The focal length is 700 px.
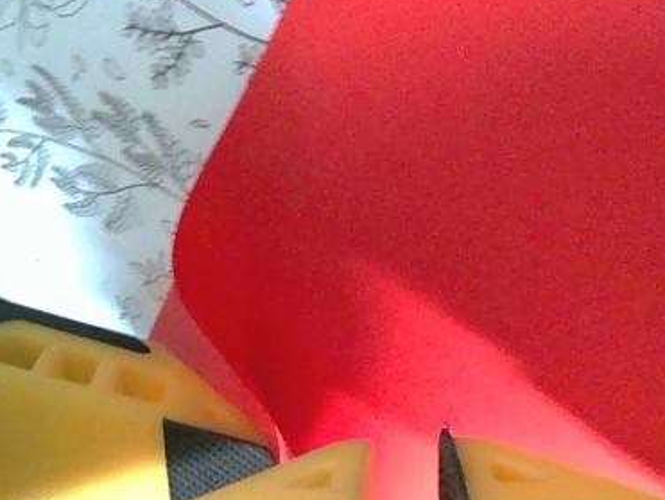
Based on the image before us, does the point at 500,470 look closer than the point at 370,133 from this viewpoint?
Yes

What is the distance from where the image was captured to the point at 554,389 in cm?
10.4

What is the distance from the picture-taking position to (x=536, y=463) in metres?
0.08

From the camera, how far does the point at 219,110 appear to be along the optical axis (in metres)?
0.14

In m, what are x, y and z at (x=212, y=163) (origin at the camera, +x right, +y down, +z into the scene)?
(-0.024, -0.017, 0.143)

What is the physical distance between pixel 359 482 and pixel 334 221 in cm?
5.5

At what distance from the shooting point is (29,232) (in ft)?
0.67

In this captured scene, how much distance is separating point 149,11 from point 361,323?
0.08 metres

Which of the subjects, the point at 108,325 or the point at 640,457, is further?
the point at 108,325

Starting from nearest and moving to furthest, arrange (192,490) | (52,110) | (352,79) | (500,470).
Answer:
(500,470) → (352,79) → (192,490) → (52,110)

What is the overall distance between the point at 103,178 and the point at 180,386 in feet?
0.19

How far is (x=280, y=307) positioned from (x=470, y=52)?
0.07 metres

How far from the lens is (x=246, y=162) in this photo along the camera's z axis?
136mm

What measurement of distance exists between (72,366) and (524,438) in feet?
0.28

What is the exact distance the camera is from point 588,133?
9.0 centimetres

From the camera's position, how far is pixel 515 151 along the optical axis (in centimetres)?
9.8

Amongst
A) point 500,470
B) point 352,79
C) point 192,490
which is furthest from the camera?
point 192,490

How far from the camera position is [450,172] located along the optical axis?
106 millimetres

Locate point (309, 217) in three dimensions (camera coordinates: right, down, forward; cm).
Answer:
(-0.4, -0.6, 12.9)

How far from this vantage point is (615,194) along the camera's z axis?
9.0 centimetres

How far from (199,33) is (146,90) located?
23mm

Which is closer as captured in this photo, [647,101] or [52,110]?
[647,101]

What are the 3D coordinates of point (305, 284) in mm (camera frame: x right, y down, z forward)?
(-5, 6, 134)
